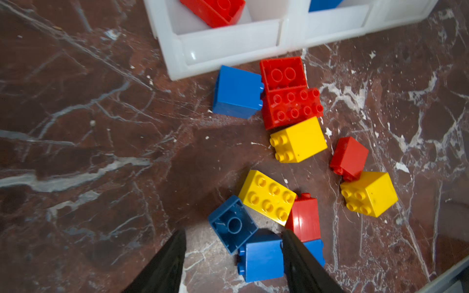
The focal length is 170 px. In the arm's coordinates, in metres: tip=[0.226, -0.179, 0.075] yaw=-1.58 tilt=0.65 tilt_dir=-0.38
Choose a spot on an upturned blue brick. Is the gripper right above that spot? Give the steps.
Upturned blue brick: pixel (232, 224)
Where the gripper would land: (216, 216)
Gap right in the picture ≈ 0.014 m
Gap up in the picture ≈ -0.009 m
Picture right, in the arm's axes = (cos(yaw), sin(yaw)) = (cos(-1.58), sin(-1.58)) = (-0.009, -1.000)
Picture up, in the arm's axes = (-sin(yaw), cos(yaw)) = (1.000, -0.009)
Move = gap right * picture right + gap up * picture up = 0.014 * (-0.009, -1.000) + (-0.009) * (1.000, -0.009) = (-0.009, -0.014) m
Target = tip + move = (0.226, -0.179) + (-0.009, -0.014) = (0.217, -0.193) m
Length of the move = sqrt((-0.009)^2 + (-0.014)^2) = 0.017 m
Lined up (within 0.02 m)? 0.017 < 0.02, so yes
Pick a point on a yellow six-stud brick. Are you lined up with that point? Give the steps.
Yellow six-stud brick: pixel (268, 196)
Where the gripper would land: (216, 216)
Gap right in the picture ≈ 0.049 m
Gap up in the picture ≈ 0.014 m
Picture right, in the arm's axes = (cos(yaw), sin(yaw)) = (cos(-1.58), sin(-1.58)) = (-0.009, -1.000)
Picture up, in the arm's axes = (-sin(yaw), cos(yaw)) = (1.000, -0.009)
Move = gap right * picture right + gap up * picture up = 0.049 * (-0.009, -1.000) + 0.014 * (1.000, -0.009) = (0.014, -0.049) m
Target = tip + move = (0.226, -0.179) + (0.014, -0.049) = (0.240, -0.228) m
Length of the move = sqrt(0.014^2 + (-0.049)^2) = 0.051 m
Lined up (within 0.02 m)? 0.051 >= 0.02, so no
